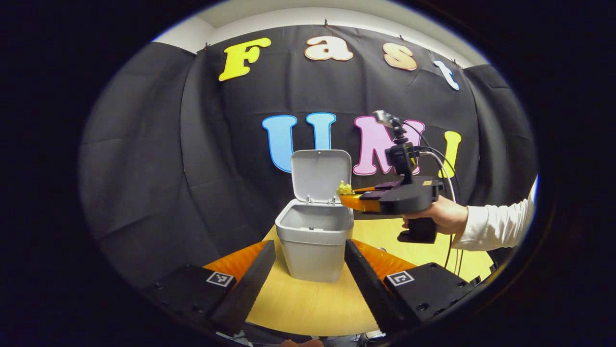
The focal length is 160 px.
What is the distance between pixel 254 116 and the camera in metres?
0.640

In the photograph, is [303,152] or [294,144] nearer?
[303,152]

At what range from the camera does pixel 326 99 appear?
1.970 feet

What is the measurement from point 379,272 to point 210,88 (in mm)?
945

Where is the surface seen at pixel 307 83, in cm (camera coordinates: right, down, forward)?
(-0.3, -48.2, 57.3)

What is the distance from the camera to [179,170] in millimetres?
521

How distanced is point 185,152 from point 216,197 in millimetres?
323

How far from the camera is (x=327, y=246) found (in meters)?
0.372

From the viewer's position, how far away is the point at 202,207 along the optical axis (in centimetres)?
65.6

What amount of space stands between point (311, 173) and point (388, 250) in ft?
1.799

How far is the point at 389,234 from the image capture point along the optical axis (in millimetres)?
686

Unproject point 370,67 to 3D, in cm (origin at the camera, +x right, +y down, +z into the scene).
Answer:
(29.7, -60.0, 51.1)

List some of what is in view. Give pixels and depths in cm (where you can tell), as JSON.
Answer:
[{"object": "paper", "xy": [344, 188]}, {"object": "yellow wooden desktop", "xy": [308, 303]}, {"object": "white sleeve", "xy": [495, 224]}, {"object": "lid", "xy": [321, 175], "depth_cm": 50.6}]

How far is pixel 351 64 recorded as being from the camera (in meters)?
0.518

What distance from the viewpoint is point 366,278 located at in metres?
0.080

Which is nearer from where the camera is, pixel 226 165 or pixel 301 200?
pixel 301 200

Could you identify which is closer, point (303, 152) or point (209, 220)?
point (303, 152)

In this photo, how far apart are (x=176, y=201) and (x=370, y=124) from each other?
3.218 ft
